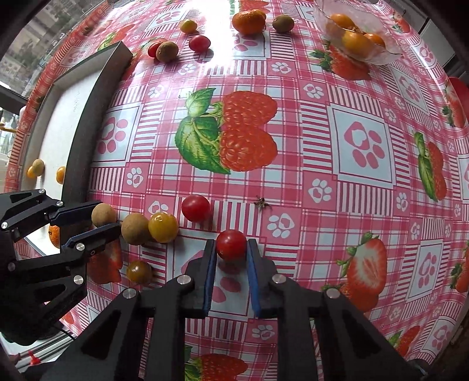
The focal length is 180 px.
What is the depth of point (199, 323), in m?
0.128
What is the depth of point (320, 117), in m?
0.129
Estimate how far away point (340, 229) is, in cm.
12.1
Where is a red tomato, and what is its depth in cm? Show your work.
Position in the image: (231, 244)
Endpoints: (231, 229), (231, 260)
Size in pixels = 260 − 229 = 31 px
Real size ≈ 2.0 cm
Depth = focal length × real size ÷ size in pixels = 180 × 2.0 ÷ 31 = 11.6 cm
